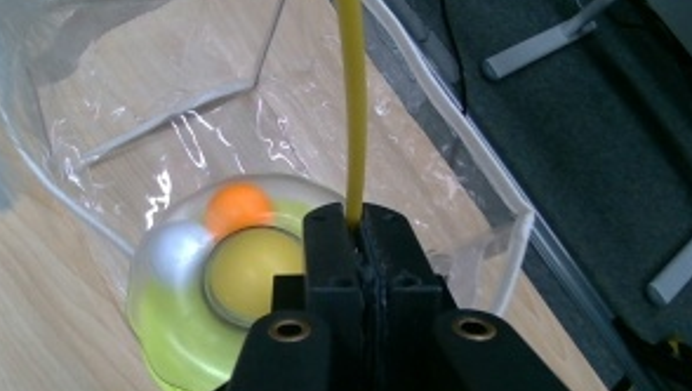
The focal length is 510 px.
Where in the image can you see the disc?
[213, 290]

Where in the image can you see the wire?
(351, 69)

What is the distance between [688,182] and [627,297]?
485mm

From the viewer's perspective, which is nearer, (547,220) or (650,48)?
(547,220)

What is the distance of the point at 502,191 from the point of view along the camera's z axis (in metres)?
0.281

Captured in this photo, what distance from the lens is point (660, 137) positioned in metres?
1.662

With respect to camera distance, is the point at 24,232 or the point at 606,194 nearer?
the point at 24,232

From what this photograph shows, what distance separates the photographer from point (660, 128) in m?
1.676

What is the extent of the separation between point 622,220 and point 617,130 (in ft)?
0.953

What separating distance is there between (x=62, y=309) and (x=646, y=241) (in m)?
1.550

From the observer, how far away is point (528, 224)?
0.887 feet

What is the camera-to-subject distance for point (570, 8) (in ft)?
5.658

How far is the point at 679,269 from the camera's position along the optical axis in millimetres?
1472

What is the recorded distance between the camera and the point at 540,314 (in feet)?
1.705

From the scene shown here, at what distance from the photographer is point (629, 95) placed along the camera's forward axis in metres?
1.674

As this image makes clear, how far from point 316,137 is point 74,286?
0.813ft

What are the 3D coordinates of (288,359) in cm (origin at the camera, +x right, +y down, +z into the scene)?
(-0.8, 2.1, 6.6)

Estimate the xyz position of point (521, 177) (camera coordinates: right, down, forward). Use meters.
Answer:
(0.469, -0.046, 1.420)

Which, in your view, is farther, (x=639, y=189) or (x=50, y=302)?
(x=639, y=189)

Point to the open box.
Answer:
[504,220]
